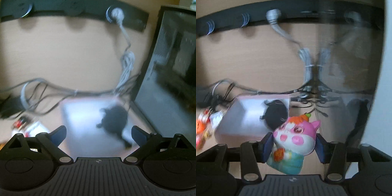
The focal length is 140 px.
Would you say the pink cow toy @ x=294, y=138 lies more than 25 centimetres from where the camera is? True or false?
False.

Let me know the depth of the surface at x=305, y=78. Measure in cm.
The surface at x=305, y=78 sits about 49.6 centimetres away.

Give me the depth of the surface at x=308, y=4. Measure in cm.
Its depth is about 37.8 centimetres.

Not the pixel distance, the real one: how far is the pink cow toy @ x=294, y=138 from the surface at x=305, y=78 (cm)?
roughly 39.6 centimetres

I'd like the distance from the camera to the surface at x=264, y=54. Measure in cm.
Its depth is about 48.3 centimetres.

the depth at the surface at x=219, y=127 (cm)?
The camera is 32.9 centimetres from the surface at x=219, y=127.

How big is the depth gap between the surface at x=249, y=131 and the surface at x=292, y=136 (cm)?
Just about 28.7 centimetres.

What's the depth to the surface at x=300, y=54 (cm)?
Roughly 45.4 centimetres from the viewpoint.

